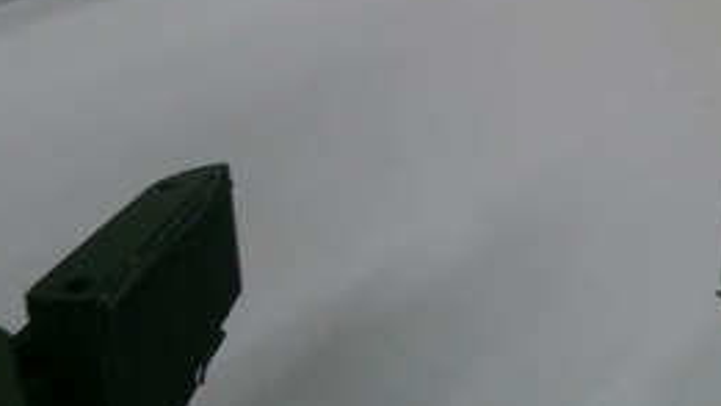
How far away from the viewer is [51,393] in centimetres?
6.8

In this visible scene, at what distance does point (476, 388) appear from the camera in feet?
0.43

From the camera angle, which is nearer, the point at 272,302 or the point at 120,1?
the point at 272,302

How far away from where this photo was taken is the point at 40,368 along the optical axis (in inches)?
2.69

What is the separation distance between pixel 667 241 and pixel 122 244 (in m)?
0.13

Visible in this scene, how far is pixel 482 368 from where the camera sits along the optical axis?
132 mm

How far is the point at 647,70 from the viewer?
0.18 meters

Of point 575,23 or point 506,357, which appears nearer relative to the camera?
point 506,357

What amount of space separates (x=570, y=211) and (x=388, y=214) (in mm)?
48

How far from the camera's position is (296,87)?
17.3 centimetres

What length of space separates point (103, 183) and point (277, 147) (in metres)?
0.04

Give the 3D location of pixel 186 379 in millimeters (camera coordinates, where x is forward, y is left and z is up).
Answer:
(85, 23, -24)

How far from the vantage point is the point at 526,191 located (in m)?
0.16

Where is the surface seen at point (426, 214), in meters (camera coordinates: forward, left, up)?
(0.153, -0.017, -0.003)

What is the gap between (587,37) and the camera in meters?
0.19

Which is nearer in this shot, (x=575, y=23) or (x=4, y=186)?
(x=4, y=186)

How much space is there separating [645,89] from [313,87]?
10.3cm
